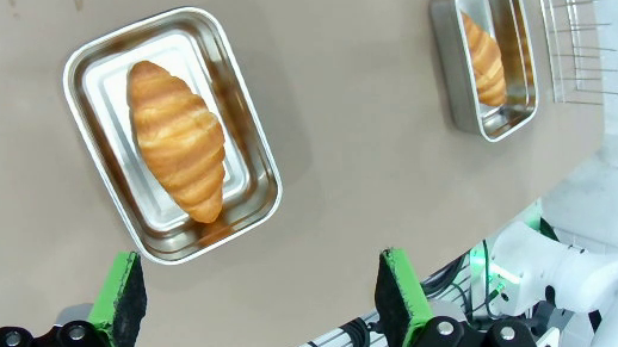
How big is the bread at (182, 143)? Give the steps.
True span ~ 12.7 cm
Edges: (129, 74), (222, 195)
Apparent span = sqrt((222 - 129)**2 + (195 - 74)**2) = 153 px
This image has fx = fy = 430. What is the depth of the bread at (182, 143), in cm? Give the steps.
Distance from the camera = focal length * true span / apparent span = 430 * 12.7 / 153 = 35.7 cm
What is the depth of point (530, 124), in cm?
53.8
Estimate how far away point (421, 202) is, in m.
0.479
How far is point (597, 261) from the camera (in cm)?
55.2
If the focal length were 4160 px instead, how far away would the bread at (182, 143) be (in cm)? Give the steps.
Distance from the camera = focal length * true span / apparent span = 4160 * 12.7 / 153 = 345.3 cm
